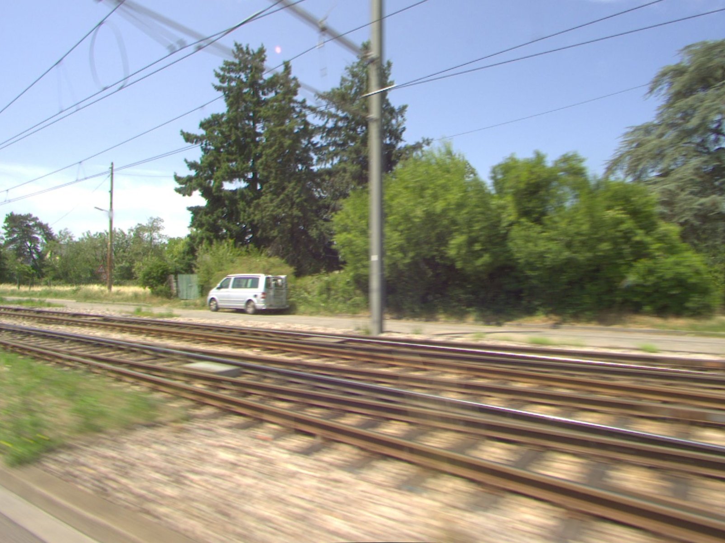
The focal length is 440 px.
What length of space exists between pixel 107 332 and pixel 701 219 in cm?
2656

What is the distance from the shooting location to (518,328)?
51.5 feet

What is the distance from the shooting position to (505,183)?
711 inches

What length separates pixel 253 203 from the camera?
1438 inches

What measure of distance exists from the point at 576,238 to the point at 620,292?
2.32 metres

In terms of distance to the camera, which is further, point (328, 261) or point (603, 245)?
point (328, 261)

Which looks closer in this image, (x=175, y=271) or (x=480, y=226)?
(x=480, y=226)

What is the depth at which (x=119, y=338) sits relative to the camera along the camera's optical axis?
41.9 ft

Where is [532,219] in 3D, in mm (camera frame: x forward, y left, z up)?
(16382, -6372, 1880)

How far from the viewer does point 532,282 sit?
16371 millimetres

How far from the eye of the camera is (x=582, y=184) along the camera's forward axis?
16.3 meters

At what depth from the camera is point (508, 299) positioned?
1814 cm

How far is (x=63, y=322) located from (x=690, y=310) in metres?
22.5

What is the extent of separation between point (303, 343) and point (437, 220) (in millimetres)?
9190

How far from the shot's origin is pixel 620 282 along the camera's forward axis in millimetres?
14708

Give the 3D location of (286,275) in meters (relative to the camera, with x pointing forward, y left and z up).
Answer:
(26.52, 4.45, -0.24)

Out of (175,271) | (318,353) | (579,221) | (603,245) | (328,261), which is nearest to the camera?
(318,353)

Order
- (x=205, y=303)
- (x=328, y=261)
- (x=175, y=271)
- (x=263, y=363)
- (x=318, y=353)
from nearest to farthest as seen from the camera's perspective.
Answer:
1. (x=263, y=363)
2. (x=318, y=353)
3. (x=205, y=303)
4. (x=175, y=271)
5. (x=328, y=261)

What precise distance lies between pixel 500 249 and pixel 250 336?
9713 mm

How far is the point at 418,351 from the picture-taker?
8.83m

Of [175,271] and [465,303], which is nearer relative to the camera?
[465,303]

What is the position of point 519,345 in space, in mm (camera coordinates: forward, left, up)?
(10180, -3676, -1672)

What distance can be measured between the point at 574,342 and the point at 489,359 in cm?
467
